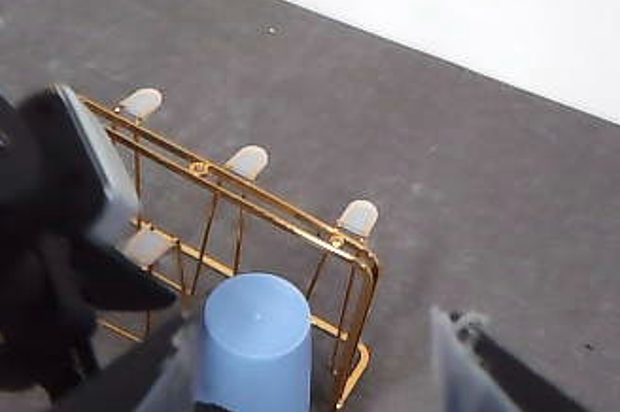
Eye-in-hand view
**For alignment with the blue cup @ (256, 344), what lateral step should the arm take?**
3.9 cm left or so.

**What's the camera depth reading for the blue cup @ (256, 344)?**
The depth is 42.5 cm.

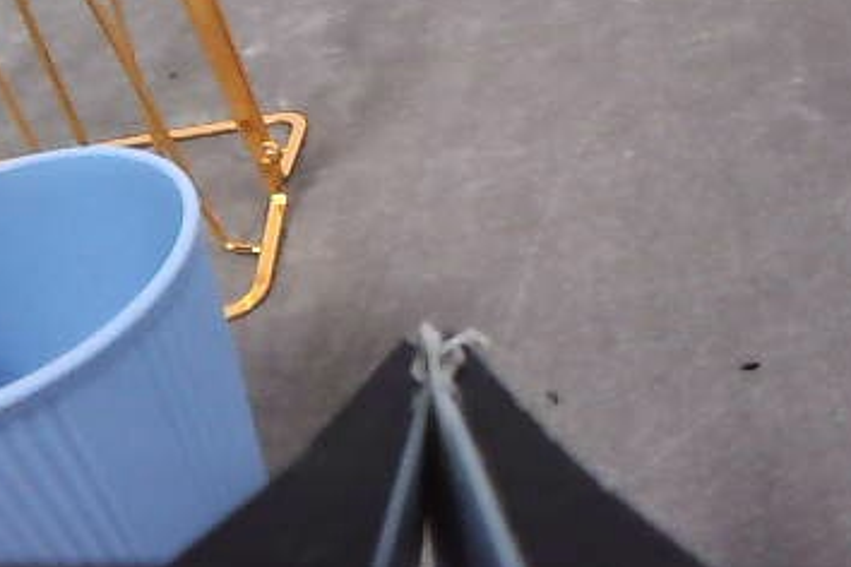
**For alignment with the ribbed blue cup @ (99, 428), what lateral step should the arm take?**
6.0 cm left or so.

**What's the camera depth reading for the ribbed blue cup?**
The depth is 18.9 cm.

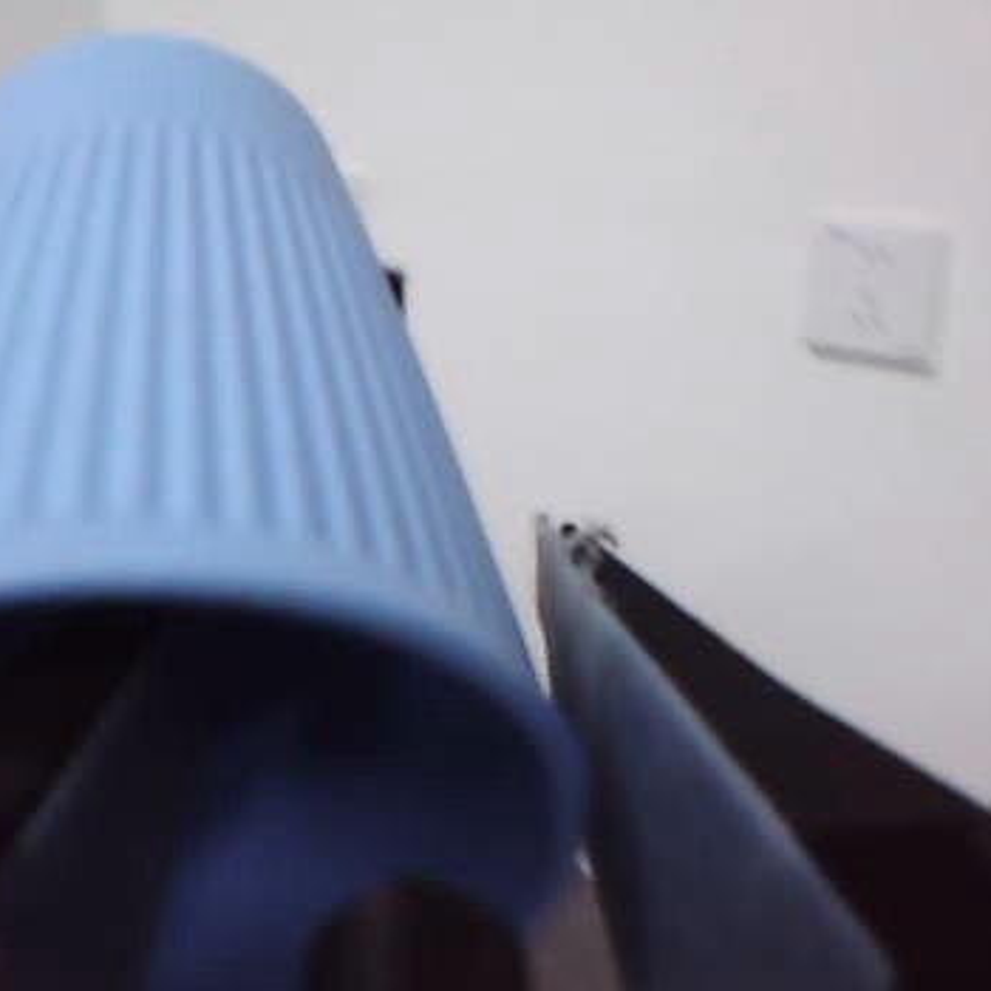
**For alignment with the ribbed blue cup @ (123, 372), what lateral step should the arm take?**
2.1 cm left or so.

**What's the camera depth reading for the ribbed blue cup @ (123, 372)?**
The depth is 9.4 cm.

